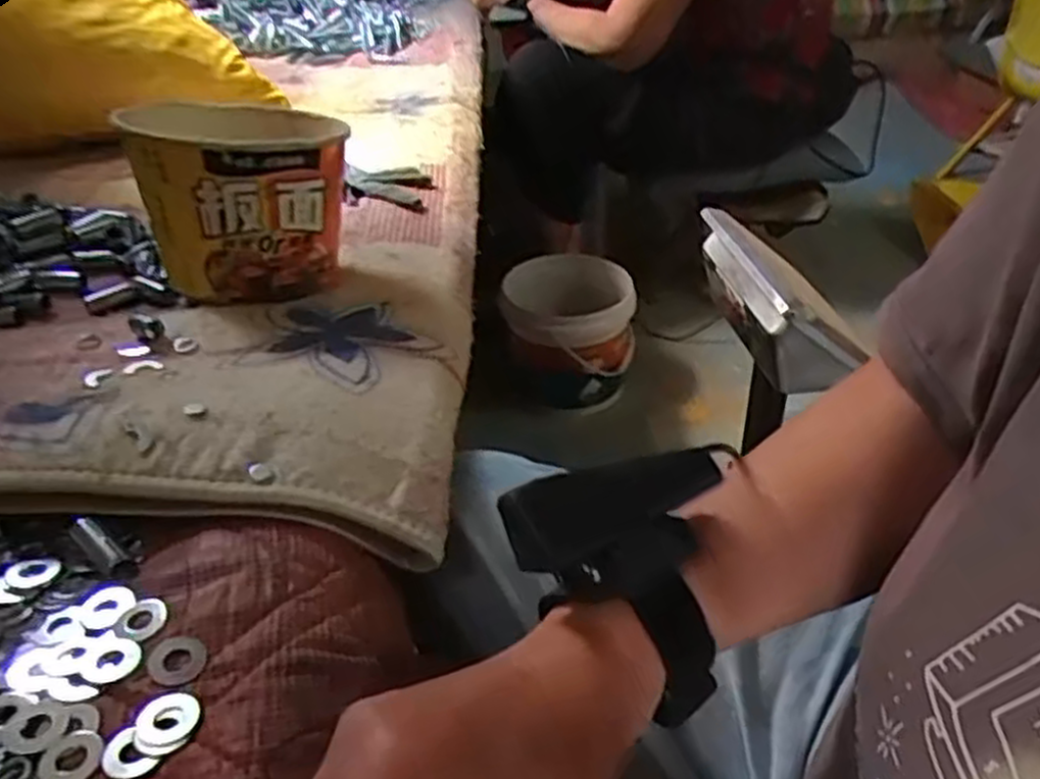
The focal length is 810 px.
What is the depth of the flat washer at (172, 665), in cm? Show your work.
Edges: (145, 662), (207, 662)
Physical size ≈ 2.5 cm
Size in the image = 207 − 145 = 62 px
Depth = focal length × physical size / size in the image = 810 × 2.5 / 62 = 32.7 cm
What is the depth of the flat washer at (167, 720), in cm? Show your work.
Edges: (134, 723), (198, 723)
Physical size ≈ 2.4 cm
Size in the image = 198 − 134 = 64 px
Depth = focal length × physical size / size in the image = 810 × 2.4 / 64 = 30.4 cm
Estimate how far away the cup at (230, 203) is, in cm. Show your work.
Edges: (113, 126), (348, 126)
Physical size ≈ 16.6 cm
Size in the image = 348 − 113 = 235 px
Depth = focal length × physical size / size in the image = 810 × 16.6 / 235 = 57.2 cm
